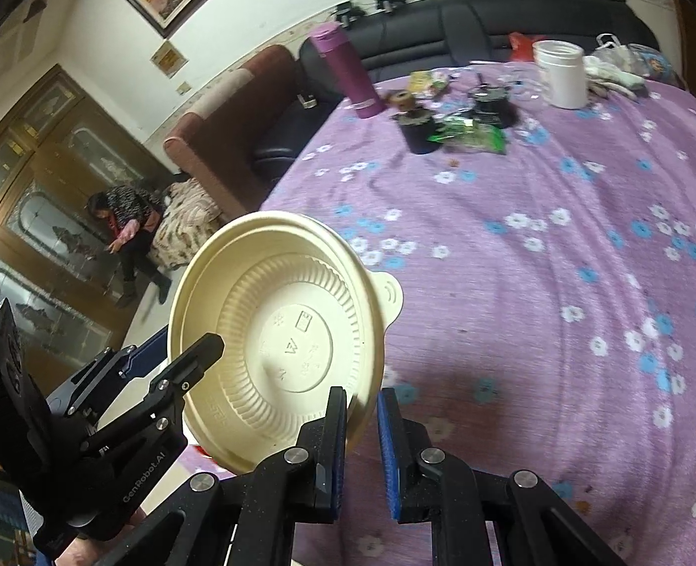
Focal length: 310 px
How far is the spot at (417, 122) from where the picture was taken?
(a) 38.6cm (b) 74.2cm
a
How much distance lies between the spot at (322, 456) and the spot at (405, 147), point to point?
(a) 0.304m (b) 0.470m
b
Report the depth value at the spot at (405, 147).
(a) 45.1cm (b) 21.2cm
a
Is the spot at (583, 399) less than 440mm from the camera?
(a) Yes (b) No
a
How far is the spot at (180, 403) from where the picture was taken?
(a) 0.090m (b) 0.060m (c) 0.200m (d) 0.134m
d
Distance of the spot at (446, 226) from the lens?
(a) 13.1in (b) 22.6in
a
